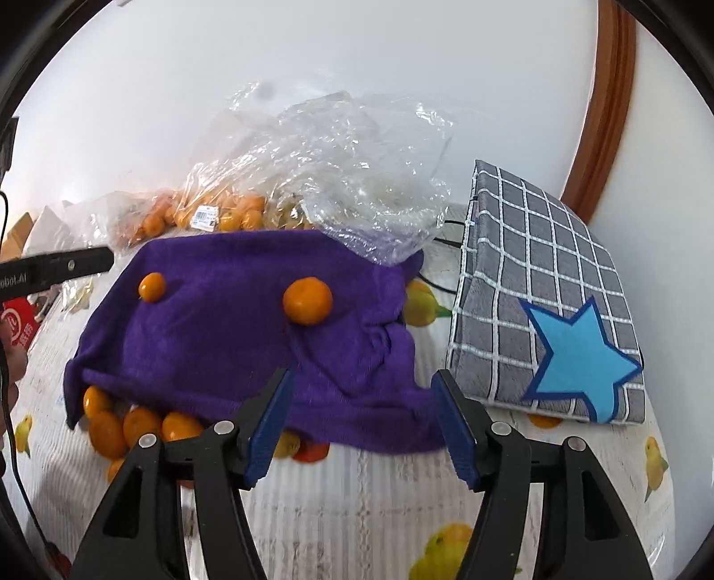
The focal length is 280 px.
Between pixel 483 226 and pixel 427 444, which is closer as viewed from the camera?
pixel 427 444

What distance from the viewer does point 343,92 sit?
31.5 centimetres

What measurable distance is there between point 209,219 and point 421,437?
1.255ft

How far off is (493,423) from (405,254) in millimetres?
200

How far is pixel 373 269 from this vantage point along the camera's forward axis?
27.1 cm

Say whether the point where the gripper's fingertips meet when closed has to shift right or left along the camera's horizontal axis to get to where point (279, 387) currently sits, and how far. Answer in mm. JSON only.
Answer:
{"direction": "left", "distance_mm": 32}

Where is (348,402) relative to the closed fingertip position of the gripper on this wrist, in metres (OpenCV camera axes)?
(-0.010, 0.033, 0.053)

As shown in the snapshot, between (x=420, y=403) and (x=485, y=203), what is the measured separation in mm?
245

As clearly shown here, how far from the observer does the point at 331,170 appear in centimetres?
30.9

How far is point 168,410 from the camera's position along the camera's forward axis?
15.5 cm

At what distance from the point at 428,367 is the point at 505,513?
0.183 metres

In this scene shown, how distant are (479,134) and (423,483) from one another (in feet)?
1.543

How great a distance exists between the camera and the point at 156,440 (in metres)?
0.058

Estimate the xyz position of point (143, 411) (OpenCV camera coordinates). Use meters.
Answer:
(-0.167, 0.083, 0.149)

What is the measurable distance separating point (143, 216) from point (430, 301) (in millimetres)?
456

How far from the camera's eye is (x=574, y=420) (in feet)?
0.569

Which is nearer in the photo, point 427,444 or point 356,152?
point 427,444

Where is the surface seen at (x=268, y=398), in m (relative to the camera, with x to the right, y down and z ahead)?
(-0.032, 0.033, 0.088)

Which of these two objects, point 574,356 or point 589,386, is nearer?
point 589,386

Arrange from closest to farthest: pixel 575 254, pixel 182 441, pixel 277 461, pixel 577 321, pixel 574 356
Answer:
pixel 182 441, pixel 277 461, pixel 574 356, pixel 577 321, pixel 575 254

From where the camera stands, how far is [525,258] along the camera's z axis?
0.888ft

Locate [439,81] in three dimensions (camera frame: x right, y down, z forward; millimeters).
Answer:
(116, -329, 298)

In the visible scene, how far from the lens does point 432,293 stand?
28.6 centimetres

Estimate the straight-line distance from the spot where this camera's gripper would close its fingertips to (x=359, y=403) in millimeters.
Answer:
56

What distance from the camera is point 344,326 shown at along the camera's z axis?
0.794 ft

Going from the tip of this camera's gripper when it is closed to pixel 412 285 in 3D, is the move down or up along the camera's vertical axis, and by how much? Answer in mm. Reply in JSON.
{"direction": "up", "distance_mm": 56}

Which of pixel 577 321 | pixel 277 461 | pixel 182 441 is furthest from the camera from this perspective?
pixel 577 321
